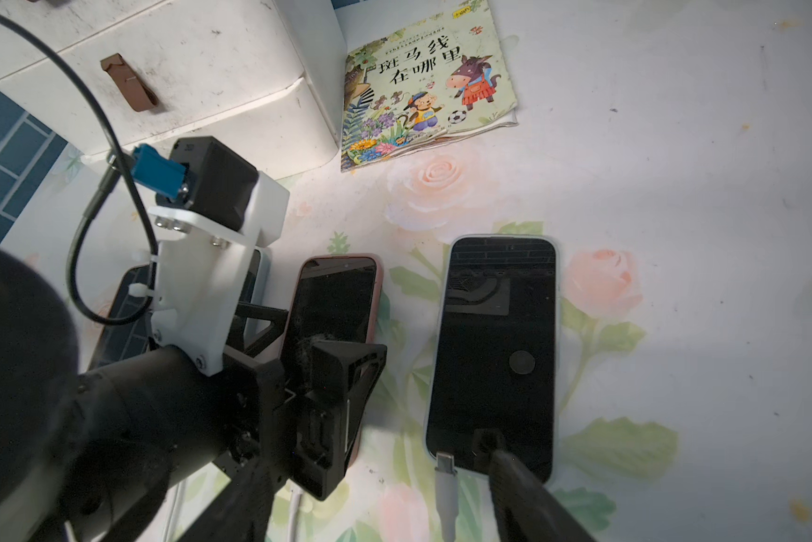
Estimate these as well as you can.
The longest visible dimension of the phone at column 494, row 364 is 0.144m.
